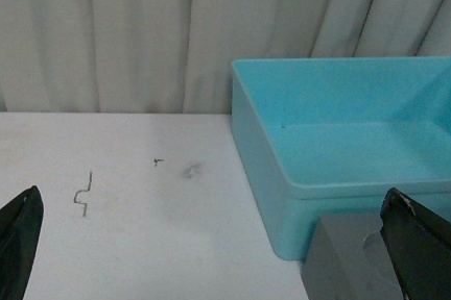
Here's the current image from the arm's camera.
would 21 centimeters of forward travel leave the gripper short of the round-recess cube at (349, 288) Nope
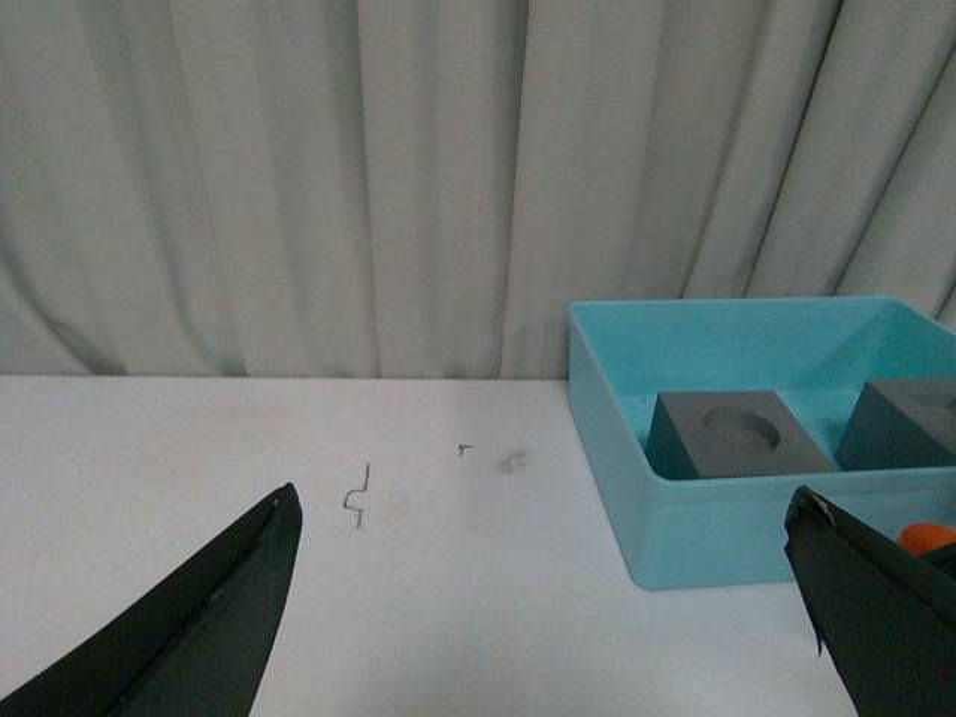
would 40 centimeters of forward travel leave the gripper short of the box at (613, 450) Nope
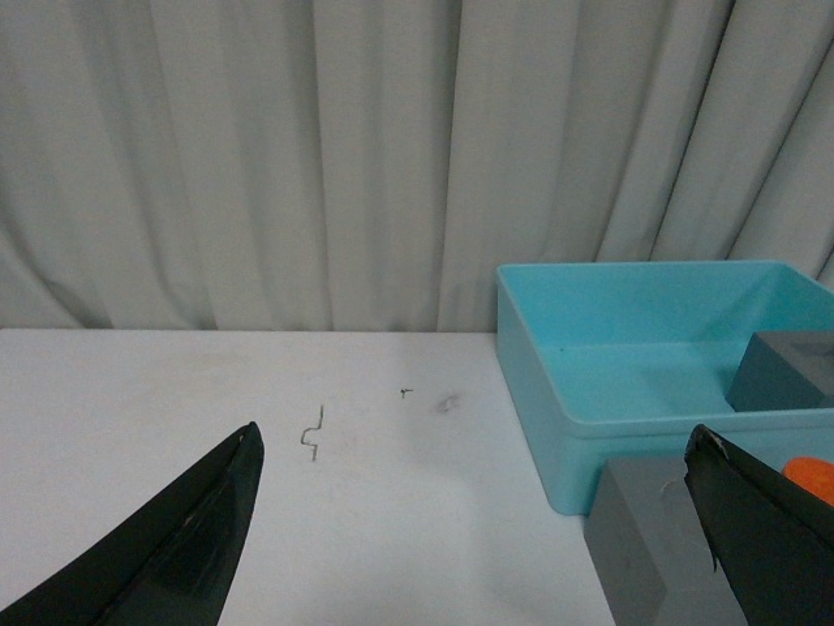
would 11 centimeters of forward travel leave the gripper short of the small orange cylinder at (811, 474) Yep
